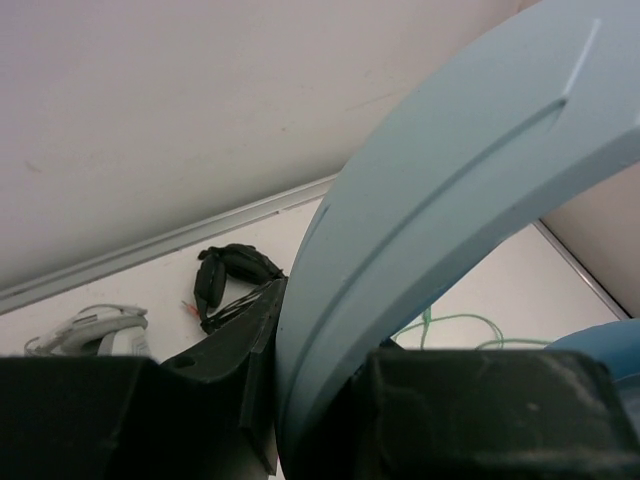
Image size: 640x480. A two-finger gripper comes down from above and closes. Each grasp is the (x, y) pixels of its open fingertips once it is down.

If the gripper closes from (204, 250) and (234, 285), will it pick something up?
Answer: Yes

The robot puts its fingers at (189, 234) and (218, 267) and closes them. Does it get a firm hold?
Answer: No

